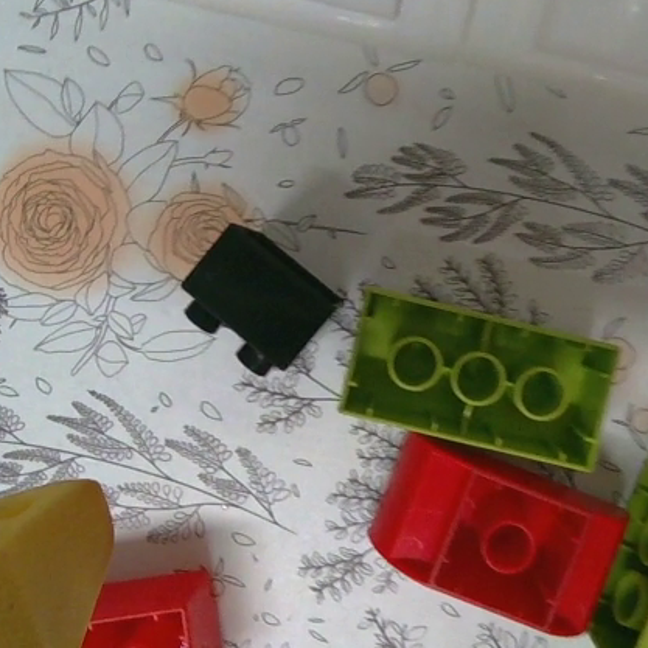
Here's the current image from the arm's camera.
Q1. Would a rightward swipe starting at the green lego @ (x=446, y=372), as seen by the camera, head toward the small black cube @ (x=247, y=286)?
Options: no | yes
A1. no

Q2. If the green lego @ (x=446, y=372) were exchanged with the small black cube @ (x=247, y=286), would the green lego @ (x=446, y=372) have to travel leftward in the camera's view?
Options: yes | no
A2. yes

